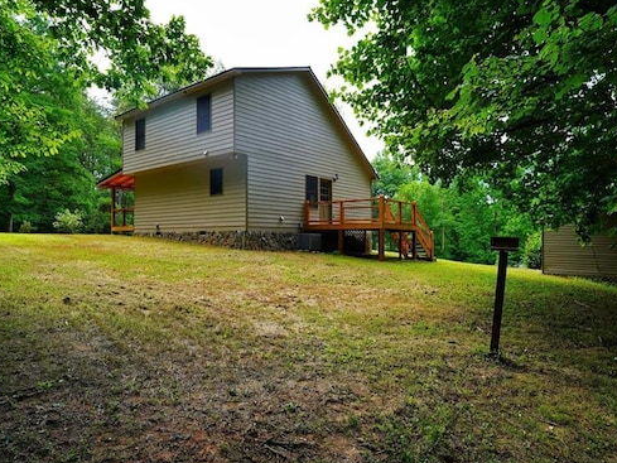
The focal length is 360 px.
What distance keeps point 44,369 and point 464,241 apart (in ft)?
104

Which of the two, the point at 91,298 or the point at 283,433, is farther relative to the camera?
the point at 91,298

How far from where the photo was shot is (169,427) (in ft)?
8.17

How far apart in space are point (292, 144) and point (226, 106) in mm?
3063

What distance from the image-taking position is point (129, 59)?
4591 mm

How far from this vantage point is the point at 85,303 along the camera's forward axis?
16.2 ft

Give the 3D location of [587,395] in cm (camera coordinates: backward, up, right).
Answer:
(-339, -145, 246)

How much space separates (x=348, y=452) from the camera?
2367 mm

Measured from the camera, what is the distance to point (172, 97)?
1375 centimetres

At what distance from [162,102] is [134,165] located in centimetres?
322

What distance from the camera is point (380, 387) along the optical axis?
3.26 meters

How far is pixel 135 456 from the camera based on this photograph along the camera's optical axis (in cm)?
217

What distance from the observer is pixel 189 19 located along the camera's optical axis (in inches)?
188

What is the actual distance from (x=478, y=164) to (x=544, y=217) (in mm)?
2350

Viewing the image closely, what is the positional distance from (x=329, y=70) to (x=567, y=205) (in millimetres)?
5312

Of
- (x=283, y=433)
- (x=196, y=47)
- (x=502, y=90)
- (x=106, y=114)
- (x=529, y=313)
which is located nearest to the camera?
(x=283, y=433)

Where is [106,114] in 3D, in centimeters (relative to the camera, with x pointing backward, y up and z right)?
(-2833, 967, -1668)

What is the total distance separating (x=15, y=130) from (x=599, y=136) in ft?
30.0

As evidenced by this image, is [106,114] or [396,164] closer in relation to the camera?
[396,164]

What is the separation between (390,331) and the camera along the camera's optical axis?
4.91 meters

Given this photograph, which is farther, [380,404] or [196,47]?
[196,47]

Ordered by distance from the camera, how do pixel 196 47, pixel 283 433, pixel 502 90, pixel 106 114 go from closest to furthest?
pixel 283 433, pixel 502 90, pixel 196 47, pixel 106 114

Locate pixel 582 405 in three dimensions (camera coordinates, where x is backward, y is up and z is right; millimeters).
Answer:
(-3194, -1451, 2275)
